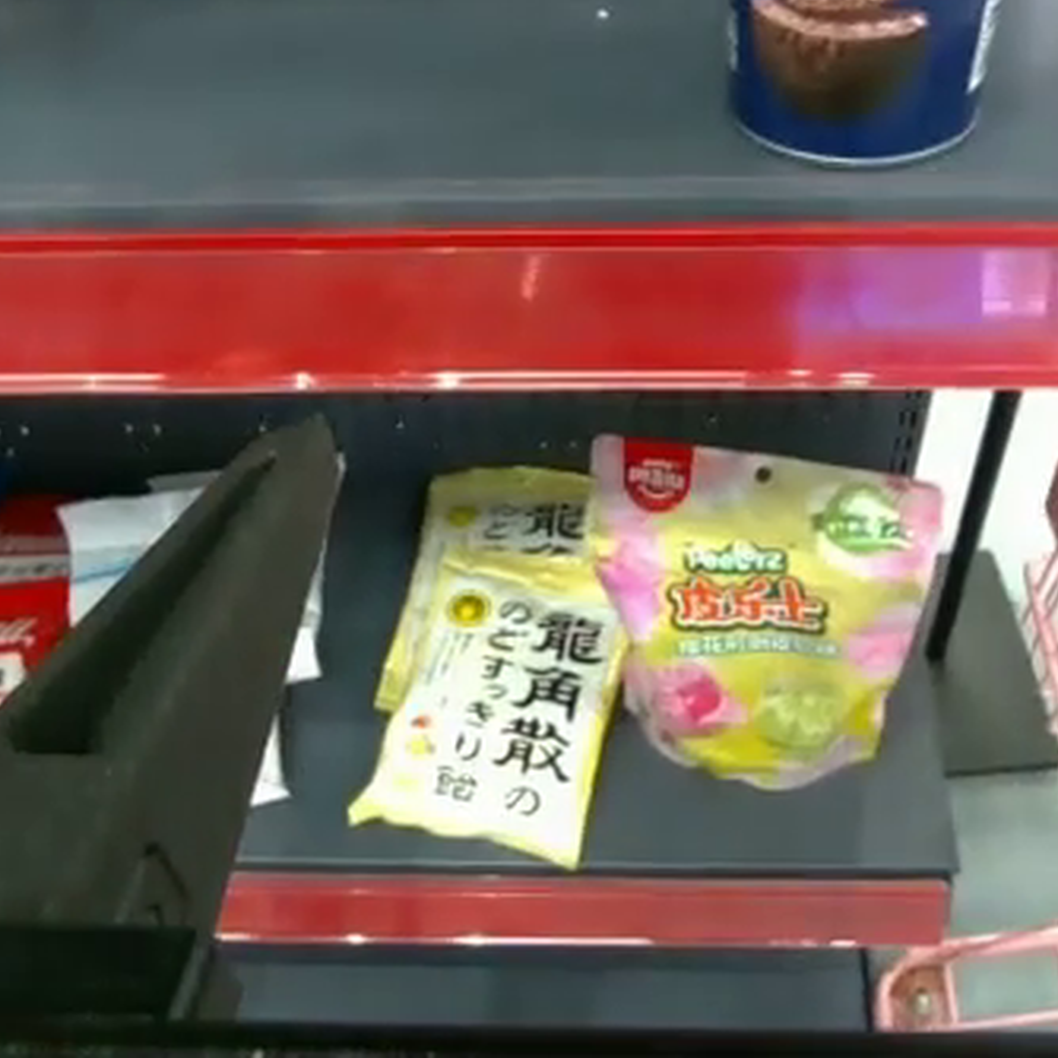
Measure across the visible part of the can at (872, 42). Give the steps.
Actual size ≈ 6.2 cm
Edges: (730, 42), (989, 42)
Apparent size = 989 - 730 = 259 px
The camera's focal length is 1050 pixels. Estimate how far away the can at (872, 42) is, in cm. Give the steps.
Distance from the camera = focal length * actual size / apparent size = 1050 * 6.2 / 259 = 25.1 cm
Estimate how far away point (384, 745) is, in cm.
60.2
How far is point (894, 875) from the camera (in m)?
0.570
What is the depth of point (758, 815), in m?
0.592
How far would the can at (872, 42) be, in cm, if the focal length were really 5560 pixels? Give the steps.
Distance from the camera = focal length * actual size / apparent size = 5560 * 6.2 / 259 = 133.1 cm
